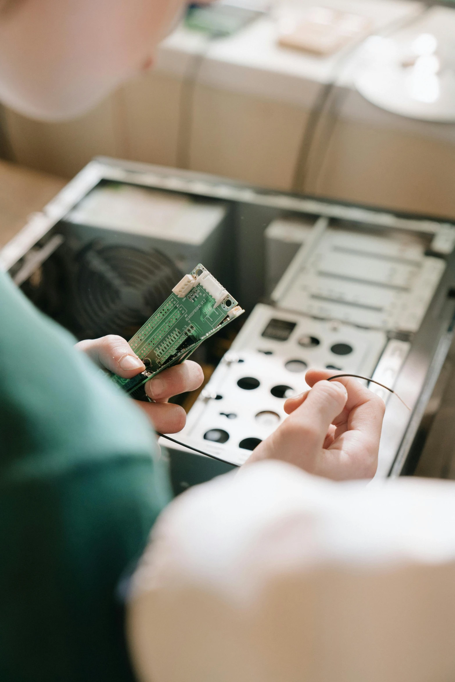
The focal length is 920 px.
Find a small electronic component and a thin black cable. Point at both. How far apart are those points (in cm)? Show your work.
Small electronic component: pixel (180, 326), depth ≈ 70.2 cm
Thin black cable: pixel (330, 378), depth ≈ 75.8 cm
Gap across the image ≈ 12.8 cm
Depth gap = 75.8 - 70.2 = 5.6 cm
Total distance = √(gap across the image² + depth gap²) = √(12.8² + 5.6²) = 14.0 cm
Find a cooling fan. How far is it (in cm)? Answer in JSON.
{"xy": [118, 288], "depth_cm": 99.8}
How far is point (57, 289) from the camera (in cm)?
104.6
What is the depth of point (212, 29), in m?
1.353
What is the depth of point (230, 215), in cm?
107.9
